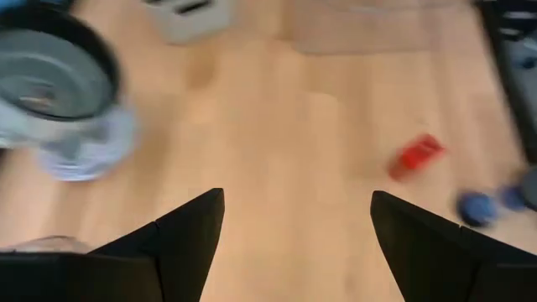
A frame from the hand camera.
1. Hey, how wide's the red block?
[A] 3.2 cm
[B] 6.7 cm
[C] 1.5 cm
[D] 0.7 cm
A
2. The red block — how long is it?
[A] 23.8 cm
[B] 13.0 cm
[C] 7.1 cm
C
3. What distance separates the red block from the camera?
[A] 49.6 cm
[B] 135.7 cm
[C] 30.0 cm
[D] 82.1 cm
C
